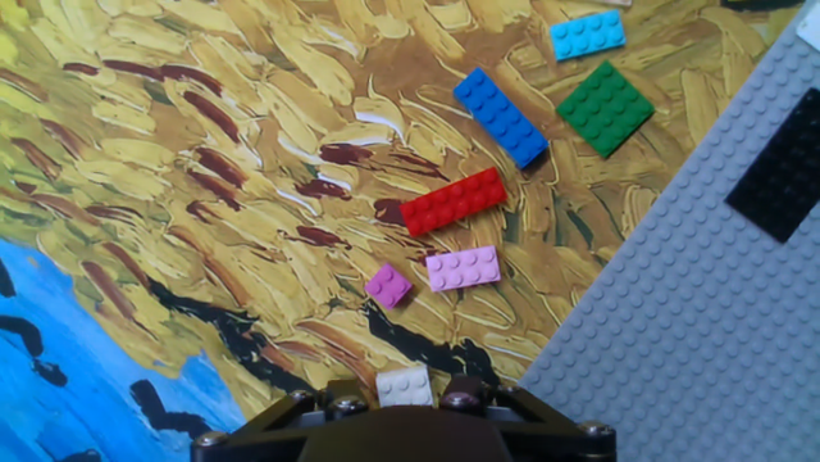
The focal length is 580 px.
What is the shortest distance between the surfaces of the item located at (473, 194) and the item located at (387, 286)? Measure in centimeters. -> 1.7
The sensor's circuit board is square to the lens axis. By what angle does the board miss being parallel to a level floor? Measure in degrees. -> 3
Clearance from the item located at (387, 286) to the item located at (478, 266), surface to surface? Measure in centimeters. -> 0.9
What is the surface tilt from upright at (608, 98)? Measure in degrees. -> 89
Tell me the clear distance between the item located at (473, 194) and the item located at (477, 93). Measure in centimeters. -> 0.9
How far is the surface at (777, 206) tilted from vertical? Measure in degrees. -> 87
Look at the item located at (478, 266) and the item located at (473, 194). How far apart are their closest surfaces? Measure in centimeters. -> 1.1
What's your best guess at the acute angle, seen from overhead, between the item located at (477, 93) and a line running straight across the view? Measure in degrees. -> 48
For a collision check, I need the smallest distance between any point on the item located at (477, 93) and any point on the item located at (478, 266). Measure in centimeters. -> 3.8
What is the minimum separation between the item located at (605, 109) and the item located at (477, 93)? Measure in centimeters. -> 1.5
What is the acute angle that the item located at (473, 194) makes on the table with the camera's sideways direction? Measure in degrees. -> 22
